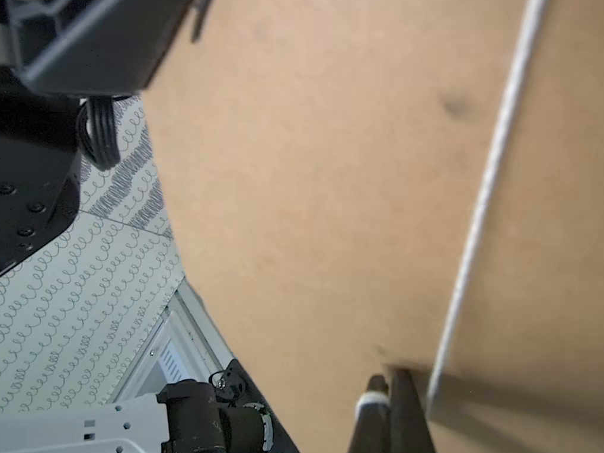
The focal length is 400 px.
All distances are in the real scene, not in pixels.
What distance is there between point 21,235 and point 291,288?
154mm

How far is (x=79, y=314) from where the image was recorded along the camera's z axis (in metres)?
0.71

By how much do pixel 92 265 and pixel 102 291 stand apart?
49 millimetres

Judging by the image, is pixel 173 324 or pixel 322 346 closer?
pixel 322 346

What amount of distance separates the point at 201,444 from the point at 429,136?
454 millimetres

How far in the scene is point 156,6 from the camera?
7.0 centimetres

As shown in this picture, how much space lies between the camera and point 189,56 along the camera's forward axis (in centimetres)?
8.0

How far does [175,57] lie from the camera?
0.08 meters

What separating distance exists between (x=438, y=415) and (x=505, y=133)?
0.228ft

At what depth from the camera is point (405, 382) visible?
0.09 metres

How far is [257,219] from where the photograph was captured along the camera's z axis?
92 mm

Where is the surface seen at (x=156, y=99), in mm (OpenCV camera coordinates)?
(-32, -27, 96)

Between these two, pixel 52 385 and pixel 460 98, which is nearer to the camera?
pixel 460 98

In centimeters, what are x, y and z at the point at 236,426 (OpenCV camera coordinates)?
(-6.6, 20.6, 50.9)

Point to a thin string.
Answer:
(510, 99)

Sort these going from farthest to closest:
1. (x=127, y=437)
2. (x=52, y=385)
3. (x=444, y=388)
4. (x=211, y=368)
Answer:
(x=52, y=385), (x=211, y=368), (x=127, y=437), (x=444, y=388)

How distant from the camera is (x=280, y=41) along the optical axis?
6.2cm

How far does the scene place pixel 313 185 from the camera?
0.07 m
